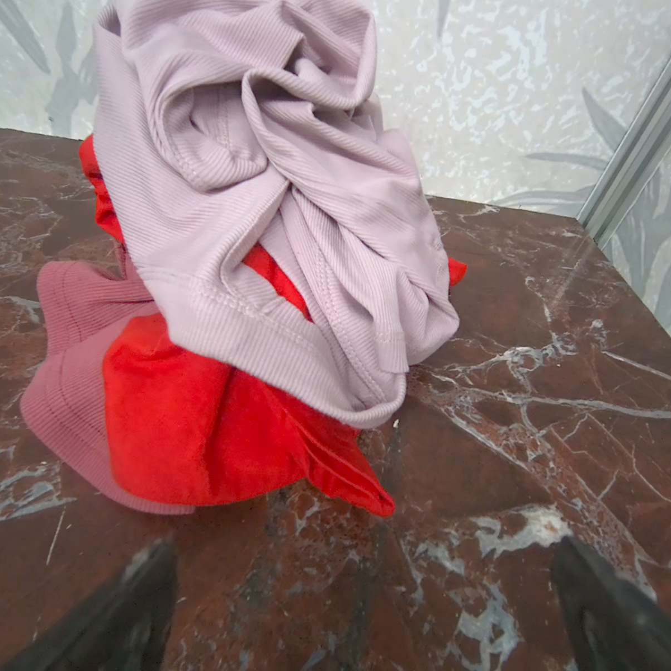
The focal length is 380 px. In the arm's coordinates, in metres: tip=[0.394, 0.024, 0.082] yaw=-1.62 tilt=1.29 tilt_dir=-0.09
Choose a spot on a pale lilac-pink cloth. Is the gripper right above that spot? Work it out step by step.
Pale lilac-pink cloth: at (246, 147)
Where the gripper would land: (326, 628)
Offset right in the image ≈ -0.060 m
Offset up in the image ≈ 0.159 m
Image right, in the arm's axes = (cos(yaw), sin(yaw)) = (cos(-1.62), sin(-1.62)) = (-0.049, -0.999)
Image up, in the arm's axes = (-sin(yaw), cos(yaw)) = (0.999, -0.049)
Move = offset right * image right + offset up * image up = -0.060 * (-0.049, -0.999) + 0.159 * (0.999, -0.049) = (0.162, 0.052) m
Target = tip + move = (0.394, 0.024) + (0.162, 0.052) = (0.556, 0.076) m
Distance to move = sqrt(0.162^2 + 0.052^2) = 0.170 m
Lined up (within 0.02 m)? 0.170 >= 0.02, so no
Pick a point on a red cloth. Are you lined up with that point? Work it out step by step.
Red cloth: at (212, 439)
Where the gripper would land: (326, 628)
Offset right in the image ≈ -0.054 m
Offset up in the image ≈ 0.052 m
Image right, in the arm's axes = (cos(yaw), sin(yaw)) = (cos(-1.62), sin(-1.62)) = (-0.049, -0.999)
Image up, in the arm's axes = (-sin(yaw), cos(yaw)) = (0.999, -0.049)
Move = offset right * image right + offset up * image up = -0.054 * (-0.049, -0.999) + 0.052 * (0.999, -0.049) = (0.055, 0.051) m
Target = tip + move = (0.394, 0.024) + (0.055, 0.051) = (0.449, 0.075) m
Distance to move = sqrt(0.055^2 + 0.051^2) = 0.075 m
Lined up (within 0.02 m)? 0.075 >= 0.02, so no
